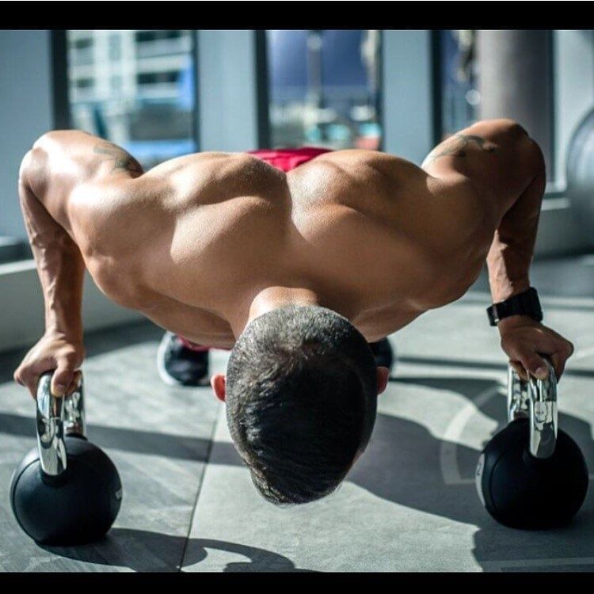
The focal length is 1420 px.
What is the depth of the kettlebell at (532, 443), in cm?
182.9
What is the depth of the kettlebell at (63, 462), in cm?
179.4
